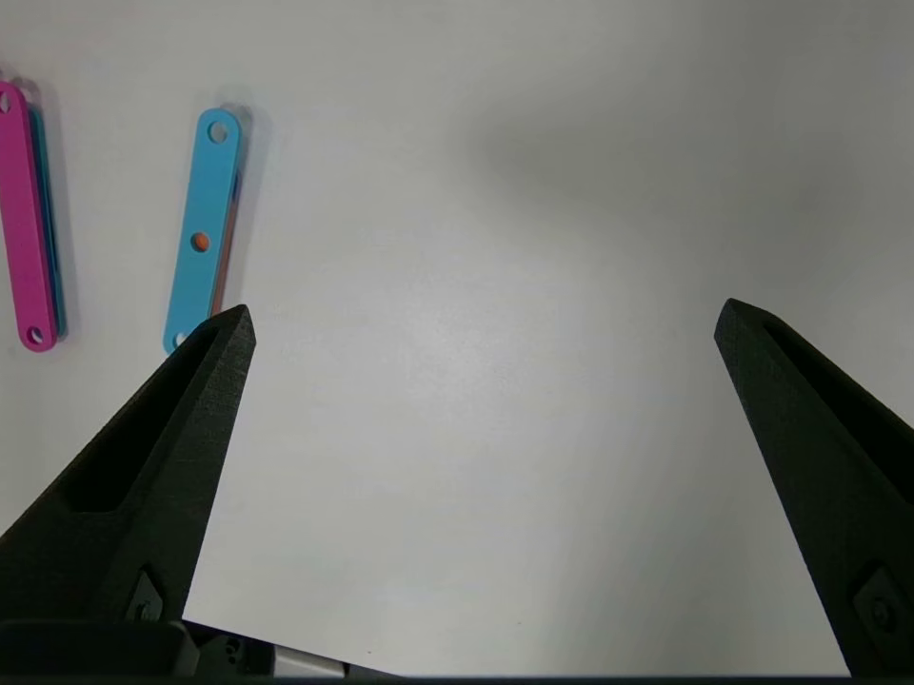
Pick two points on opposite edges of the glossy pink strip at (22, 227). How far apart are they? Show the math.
Real span ≈ 12.9 cm
Edges: (2, 82), (39, 351)
Span in the image = √((39 − 2)² + (351 − 82)²) = 272 px
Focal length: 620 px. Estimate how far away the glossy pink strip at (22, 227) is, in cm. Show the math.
Distance = focal length × real span / span in the image = 620 × 12.9 / 272 = 29.4 cm
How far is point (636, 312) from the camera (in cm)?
27.2
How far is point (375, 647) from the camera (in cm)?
34.1
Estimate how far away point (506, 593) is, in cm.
31.7
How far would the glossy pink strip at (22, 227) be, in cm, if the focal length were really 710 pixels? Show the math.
Distance = focal length × real span / span in the image = 710 × 12.9 / 272 = 33.7 cm
